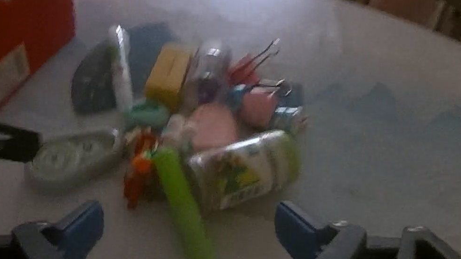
How wide is the jar @ x=252, y=167, for grasping purposes (inches)? Format: JSON
Answer:
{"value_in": 1.7}
For this image, determine the depth of the green tube. [inches] Format: JSON
Answer:
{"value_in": 9.1}
Compute the depth of the jar @ x=252, y=167 in camera coordinates. [inches] Format: JSON
Answer:
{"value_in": 9.3}
